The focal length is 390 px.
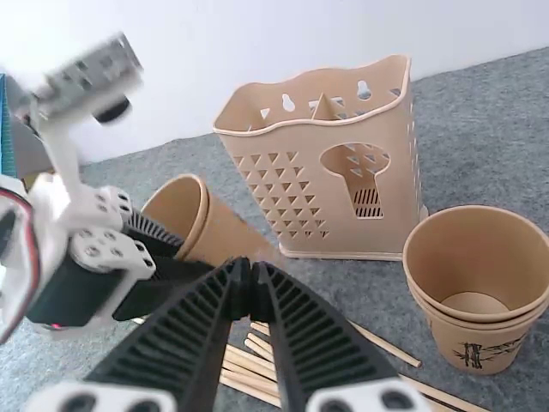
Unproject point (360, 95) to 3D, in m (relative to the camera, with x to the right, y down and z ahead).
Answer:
(0.064, -0.090, 0.316)

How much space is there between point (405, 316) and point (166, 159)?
1.515 feet

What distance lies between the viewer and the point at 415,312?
307 mm

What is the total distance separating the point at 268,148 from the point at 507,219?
6.39 inches

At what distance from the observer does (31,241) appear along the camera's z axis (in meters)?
0.15

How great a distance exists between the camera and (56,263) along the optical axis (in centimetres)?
14.7

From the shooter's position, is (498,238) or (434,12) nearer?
(498,238)

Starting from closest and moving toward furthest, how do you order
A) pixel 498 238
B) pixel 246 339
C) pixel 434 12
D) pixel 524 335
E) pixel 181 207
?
pixel 524 335
pixel 498 238
pixel 181 207
pixel 246 339
pixel 434 12

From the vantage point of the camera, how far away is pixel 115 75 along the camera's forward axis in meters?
0.14

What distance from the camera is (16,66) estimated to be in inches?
23.59

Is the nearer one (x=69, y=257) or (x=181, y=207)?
(x=69, y=257)

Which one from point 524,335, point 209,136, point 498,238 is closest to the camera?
point 524,335

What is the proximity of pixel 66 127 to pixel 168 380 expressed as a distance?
0.10m

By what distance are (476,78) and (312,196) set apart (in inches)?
12.90

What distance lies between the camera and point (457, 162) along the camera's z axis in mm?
407

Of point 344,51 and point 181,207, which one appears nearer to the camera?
point 181,207

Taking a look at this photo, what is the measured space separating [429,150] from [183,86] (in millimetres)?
375

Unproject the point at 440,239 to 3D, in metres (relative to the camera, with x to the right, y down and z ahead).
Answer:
(0.102, 0.021, 0.251)

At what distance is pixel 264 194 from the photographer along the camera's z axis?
1.089ft

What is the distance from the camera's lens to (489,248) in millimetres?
249

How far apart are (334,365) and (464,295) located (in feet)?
0.78

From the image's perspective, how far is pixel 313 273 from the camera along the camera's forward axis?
0.37 meters

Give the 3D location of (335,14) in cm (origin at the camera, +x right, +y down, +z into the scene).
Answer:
(6.9, -24.9, 50.2)
